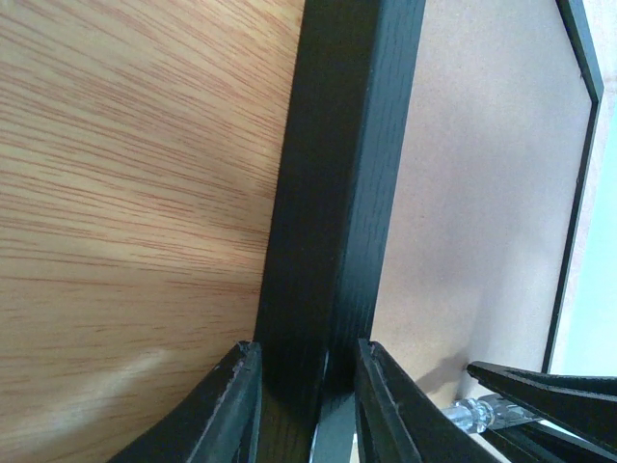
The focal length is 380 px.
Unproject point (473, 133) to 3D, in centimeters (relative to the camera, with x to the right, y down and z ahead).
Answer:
(7.4, -4.2, 16.4)

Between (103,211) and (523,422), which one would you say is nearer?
(103,211)

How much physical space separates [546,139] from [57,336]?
28.0 centimetres

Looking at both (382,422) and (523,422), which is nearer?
(382,422)

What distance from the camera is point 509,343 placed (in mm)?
247

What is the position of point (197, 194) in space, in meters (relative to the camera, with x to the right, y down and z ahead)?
(-0.024, -0.008, 0.083)

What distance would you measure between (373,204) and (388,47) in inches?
1.45

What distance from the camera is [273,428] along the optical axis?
94 millimetres

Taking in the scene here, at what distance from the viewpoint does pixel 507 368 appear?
0.176 m

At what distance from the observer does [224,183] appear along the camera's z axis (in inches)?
3.46

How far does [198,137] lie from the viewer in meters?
0.082

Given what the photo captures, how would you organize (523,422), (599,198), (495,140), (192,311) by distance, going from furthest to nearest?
1. (599,198)
2. (495,140)
3. (523,422)
4. (192,311)

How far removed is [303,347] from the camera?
9.0cm

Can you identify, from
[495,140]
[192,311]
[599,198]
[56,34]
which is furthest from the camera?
[599,198]

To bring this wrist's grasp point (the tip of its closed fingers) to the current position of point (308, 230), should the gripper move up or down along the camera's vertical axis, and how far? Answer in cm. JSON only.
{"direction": "up", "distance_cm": 3.3}

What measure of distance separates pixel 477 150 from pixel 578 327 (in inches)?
23.51

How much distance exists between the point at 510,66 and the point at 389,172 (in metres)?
0.137

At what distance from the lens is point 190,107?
0.079m

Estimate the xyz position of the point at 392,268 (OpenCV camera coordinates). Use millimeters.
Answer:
(30, 14, 131)

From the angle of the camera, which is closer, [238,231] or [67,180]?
[67,180]

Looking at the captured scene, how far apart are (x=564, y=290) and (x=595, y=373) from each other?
0.370 meters

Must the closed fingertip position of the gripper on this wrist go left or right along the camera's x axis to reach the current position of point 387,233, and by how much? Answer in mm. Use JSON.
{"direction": "right", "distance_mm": 20}

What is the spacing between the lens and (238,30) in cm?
8.5

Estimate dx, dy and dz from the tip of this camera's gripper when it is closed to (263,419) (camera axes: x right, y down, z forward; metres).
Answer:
(-0.011, 0.015, 0.002)

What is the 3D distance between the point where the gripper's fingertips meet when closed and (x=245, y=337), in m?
0.018

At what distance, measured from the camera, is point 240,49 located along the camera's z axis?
0.282 feet

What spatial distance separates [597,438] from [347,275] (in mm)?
117
